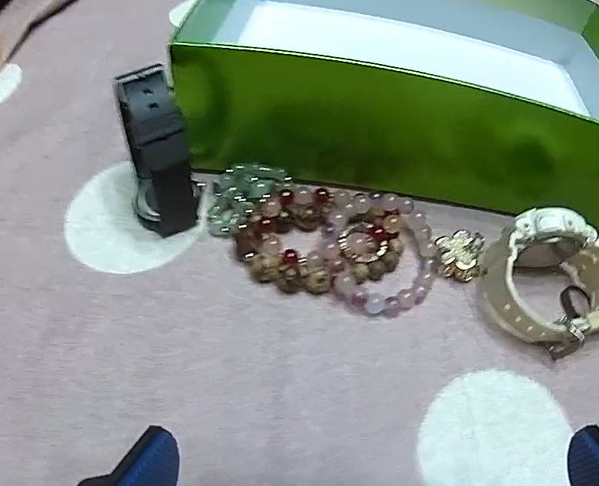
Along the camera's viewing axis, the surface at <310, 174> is 232 mm out.
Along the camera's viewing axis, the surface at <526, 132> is 192 mm out.
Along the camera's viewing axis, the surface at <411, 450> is 162 mm out.
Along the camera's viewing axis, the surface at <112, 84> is 280 mm out.
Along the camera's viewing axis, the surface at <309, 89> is 192 mm out.
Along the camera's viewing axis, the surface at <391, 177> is 227 mm out.
